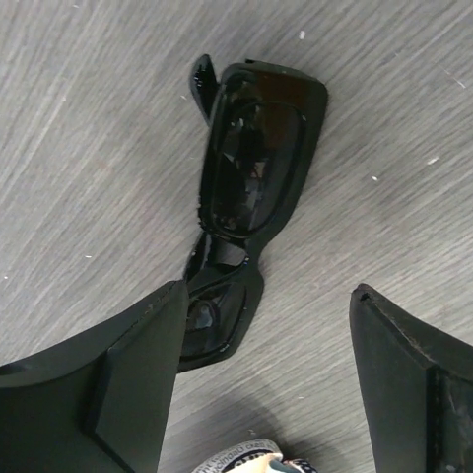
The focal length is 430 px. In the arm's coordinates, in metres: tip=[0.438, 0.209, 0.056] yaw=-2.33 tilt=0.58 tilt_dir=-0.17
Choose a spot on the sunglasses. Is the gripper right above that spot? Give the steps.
Sunglasses: at (251, 182)
Spot straight below the gripper: (297, 249)
Gap right in the picture ≈ -0.010 m
Gap up in the picture ≈ 0.036 m
Picture right, in the arm's axes = (cos(yaw), sin(yaw)) = (cos(-2.33), sin(-2.33)) = (-0.688, -0.725)
Picture up, in the arm's axes = (-sin(yaw), cos(yaw)) = (0.725, -0.688)
Move = gap right × picture right + gap up × picture up = -0.010 × (-0.688, -0.725) + 0.036 × (0.725, -0.688) = (0.033, -0.018) m
New position = tip + move = (0.438, 0.209) + (0.033, -0.018) = (0.471, 0.191) m
Distance to move = √(0.033² + (-0.018)²) = 0.038 m
Lined up (within 0.02 m)? 0.038 ≥ 0.02, so no
